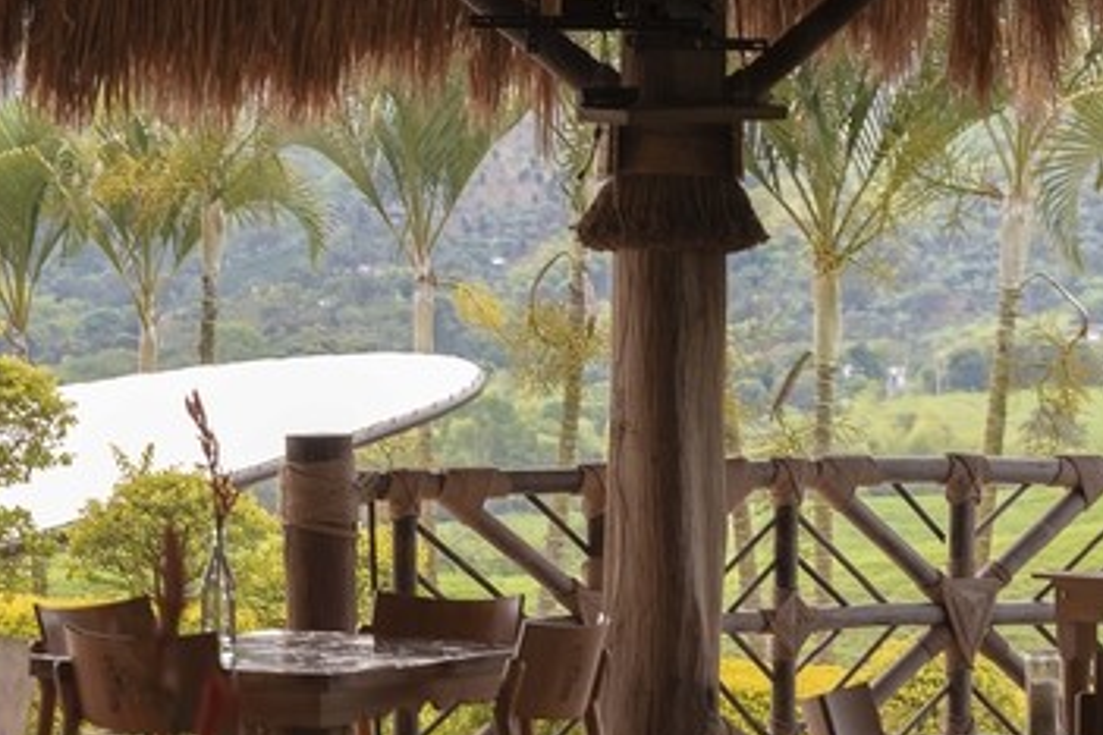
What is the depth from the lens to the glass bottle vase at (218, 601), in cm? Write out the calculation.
Edge pixels: (226, 520), (226, 664)
True size across the line of sight ≈ 25.0 cm
Size in pixels = 664 - 520 = 144 px
Focal length ≈ 3260 px
Distance from the camera = focal length * true size / size in pixels = 3260 * 25.0 / 144 = 566.0 cm
